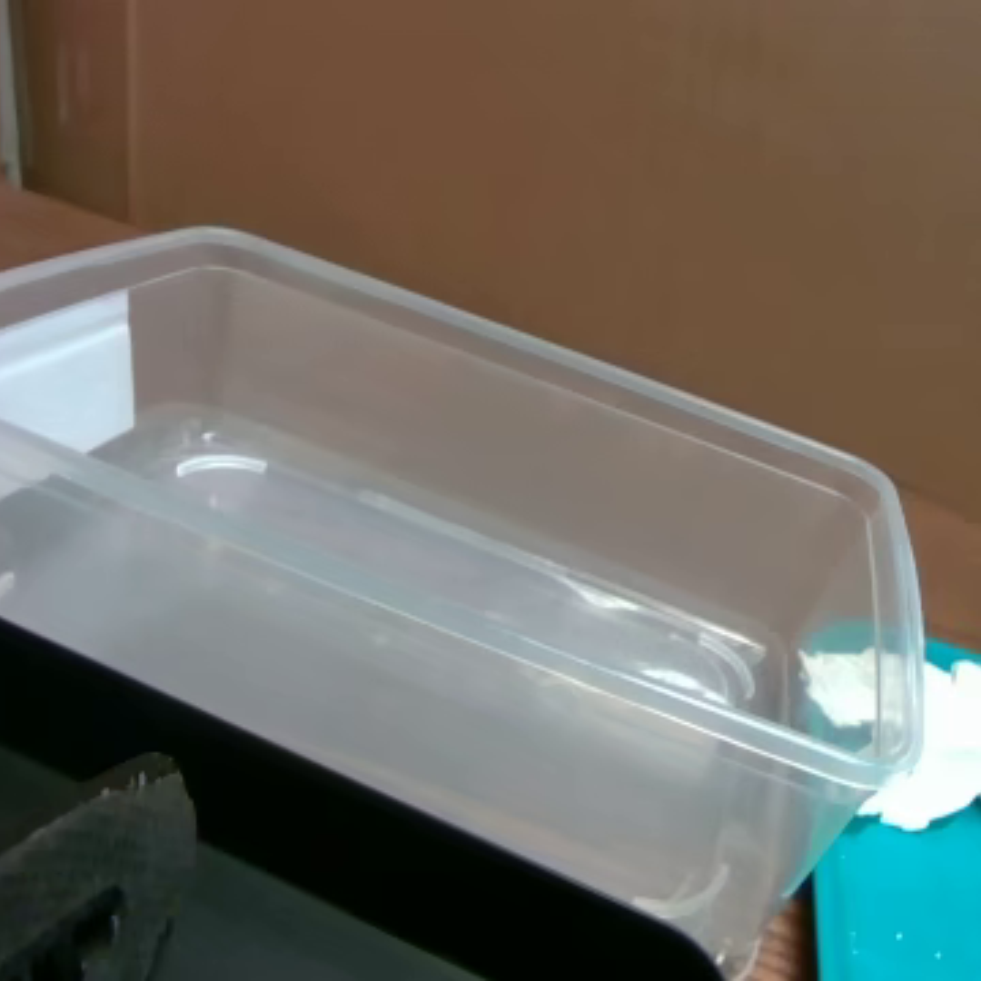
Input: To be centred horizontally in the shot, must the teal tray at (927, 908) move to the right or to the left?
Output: left
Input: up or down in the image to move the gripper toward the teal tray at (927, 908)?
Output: down
